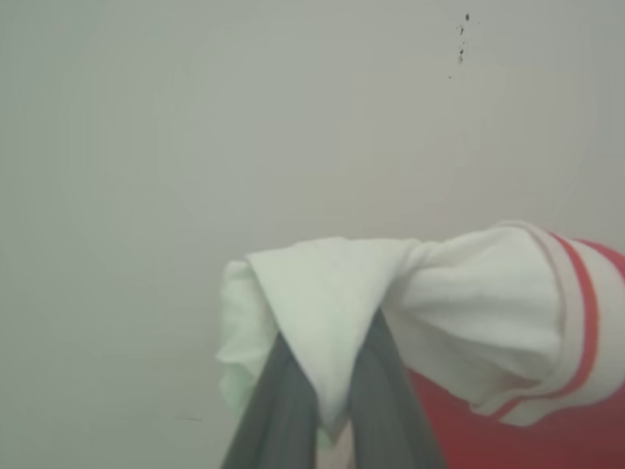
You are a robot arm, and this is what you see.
Determine whether the surface at (x=566, y=39) is located at a distance greater than 450mm from the camera. Return a boolean.
false
Determine whether the surface at (x=106, y=262) is located at a distance greater than 500mm from the camera. Return a boolean.
false
Determine whether the wall @ (x=85, y=128) is located at a distance greater than 490mm from the camera. Return a boolean.
false
Determine whether the surface at (x=314, y=8) is located at a distance greater than 160mm from the camera. Return a boolean.
true
Determine whether the surface at (x=28, y=234) is located at a distance greater than 700mm from the camera. Return a boolean.
false
Determine whether the surface at (x=411, y=203) is located at a distance greater than 200mm from the camera. Return a boolean.
true
Could you estimate how far the surface at (x=174, y=425) is from the camera? (in millimeters) No need to be exact.
about 370mm
